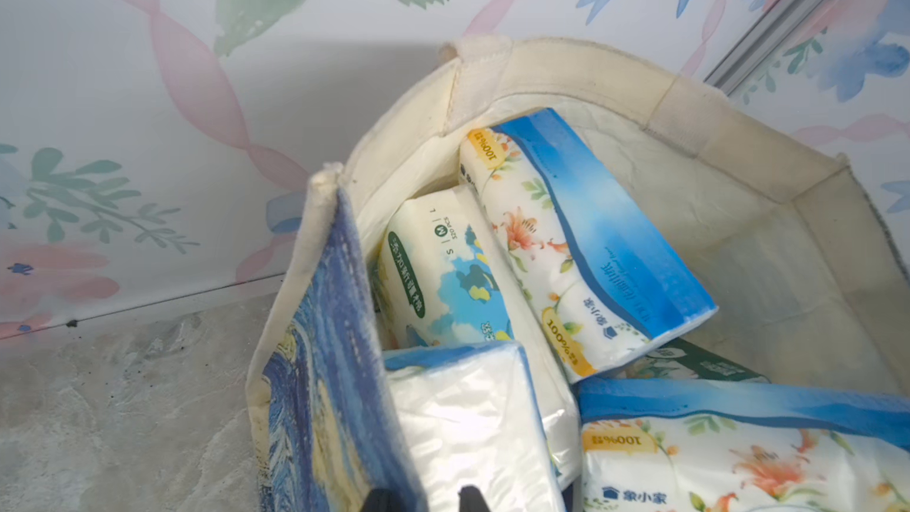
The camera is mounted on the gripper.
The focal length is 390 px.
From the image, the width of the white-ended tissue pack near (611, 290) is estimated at 6.9 centimetres.
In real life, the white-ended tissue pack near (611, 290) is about 13.4 centimetres long.
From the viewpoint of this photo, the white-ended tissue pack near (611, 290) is 17.7 centimetres away.
